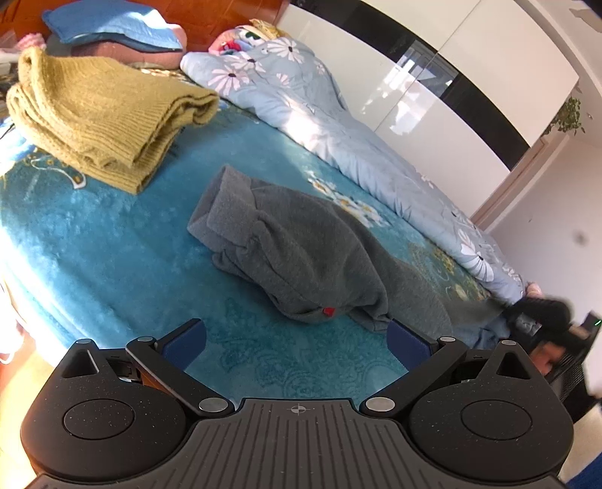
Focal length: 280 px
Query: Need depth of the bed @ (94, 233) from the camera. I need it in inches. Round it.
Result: about 8 inches
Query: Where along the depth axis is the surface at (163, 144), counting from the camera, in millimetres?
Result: about 272 millimetres
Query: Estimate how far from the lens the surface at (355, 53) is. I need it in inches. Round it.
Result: about 60 inches
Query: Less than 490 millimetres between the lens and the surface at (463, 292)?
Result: no
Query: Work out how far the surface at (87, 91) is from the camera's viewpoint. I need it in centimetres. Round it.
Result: about 23 centimetres
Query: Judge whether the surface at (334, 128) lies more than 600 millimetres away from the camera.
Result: yes
